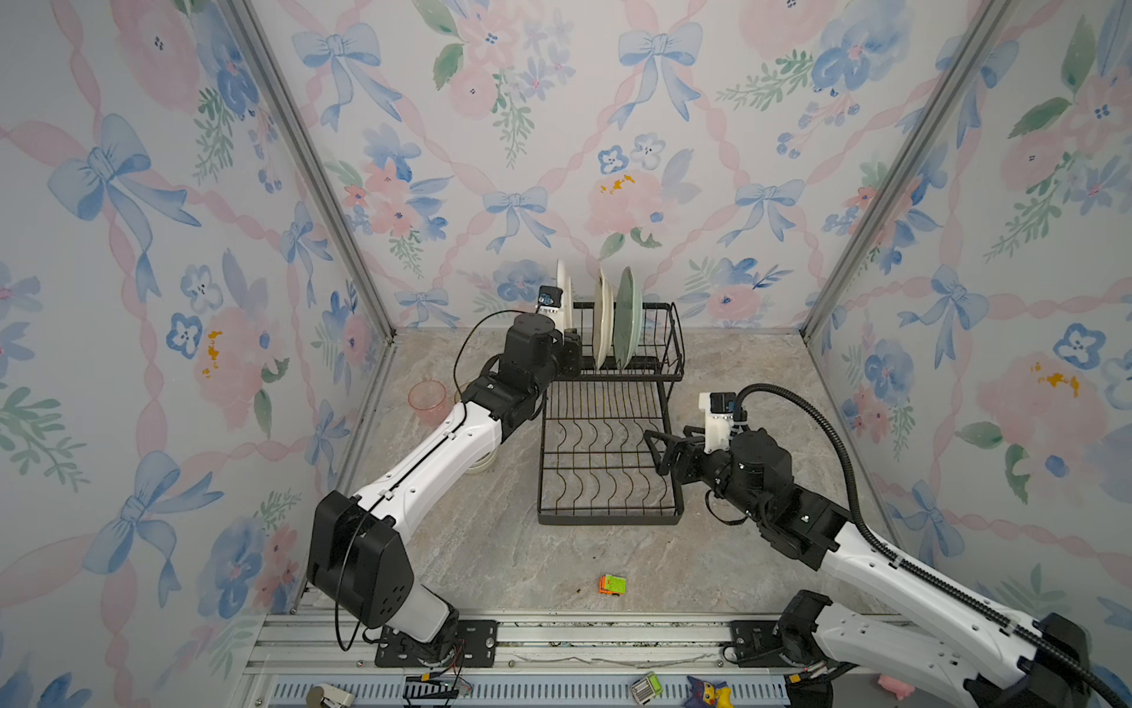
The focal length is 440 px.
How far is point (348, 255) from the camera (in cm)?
103.2
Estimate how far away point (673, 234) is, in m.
1.05
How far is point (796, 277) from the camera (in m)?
1.14
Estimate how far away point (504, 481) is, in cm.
94.6
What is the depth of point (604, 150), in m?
0.90
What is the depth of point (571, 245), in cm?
106.4
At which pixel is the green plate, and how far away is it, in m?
(628, 343), 0.764 m
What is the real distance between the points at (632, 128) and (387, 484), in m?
0.79
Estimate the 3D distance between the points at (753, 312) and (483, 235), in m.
0.76
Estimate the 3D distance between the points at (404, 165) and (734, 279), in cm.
82.3
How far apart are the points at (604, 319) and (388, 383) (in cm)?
66.4
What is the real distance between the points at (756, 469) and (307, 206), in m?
0.97
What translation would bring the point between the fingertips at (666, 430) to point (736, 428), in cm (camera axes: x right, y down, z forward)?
7.6, -1.7, -11.4
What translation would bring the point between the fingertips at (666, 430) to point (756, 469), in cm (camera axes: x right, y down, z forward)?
6.8, 2.3, -20.5
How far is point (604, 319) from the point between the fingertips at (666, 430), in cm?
21.7
